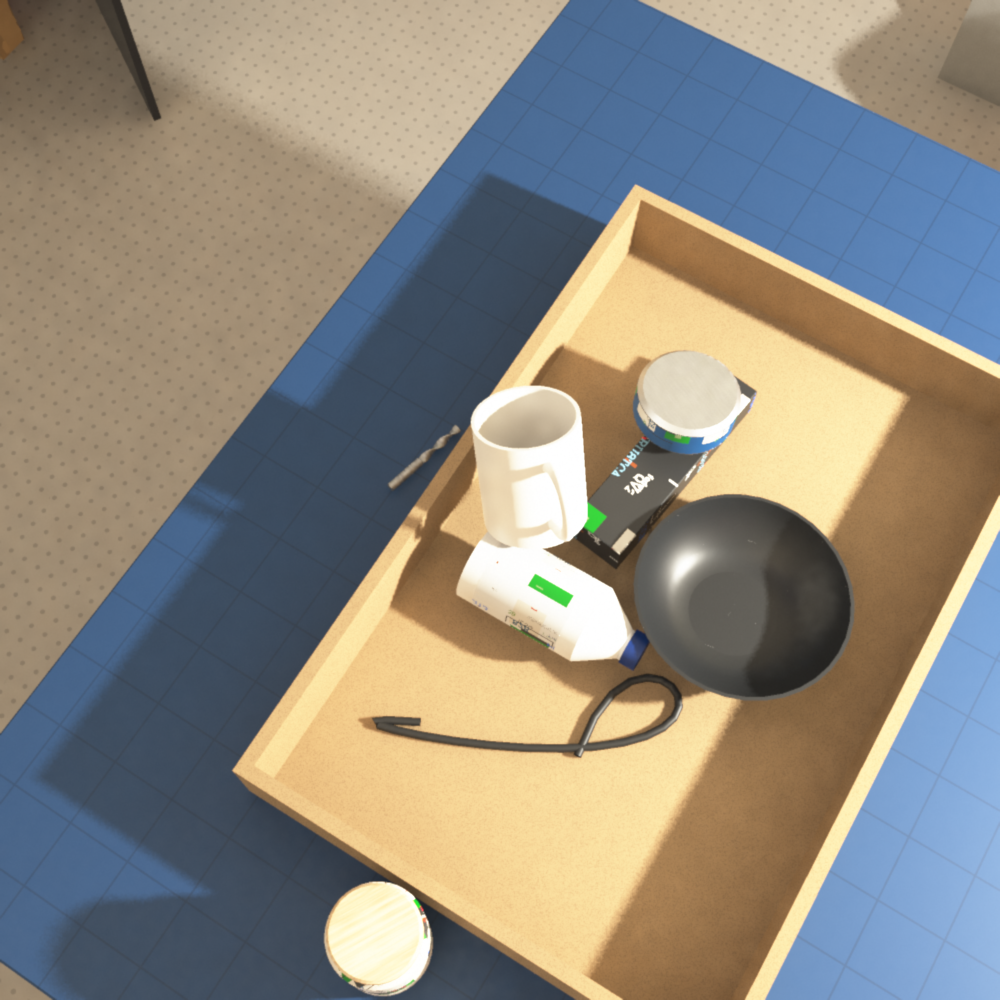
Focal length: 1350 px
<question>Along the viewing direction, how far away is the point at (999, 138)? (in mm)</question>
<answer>2411 mm</answer>
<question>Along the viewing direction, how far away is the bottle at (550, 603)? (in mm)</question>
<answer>1038 mm</answer>
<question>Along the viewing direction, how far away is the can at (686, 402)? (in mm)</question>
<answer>1090 mm</answer>
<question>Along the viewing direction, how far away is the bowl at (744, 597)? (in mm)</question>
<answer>1102 mm</answer>
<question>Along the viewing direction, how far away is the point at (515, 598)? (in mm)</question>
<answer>1045 mm</answer>
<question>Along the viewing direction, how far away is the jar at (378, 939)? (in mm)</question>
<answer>911 mm</answer>
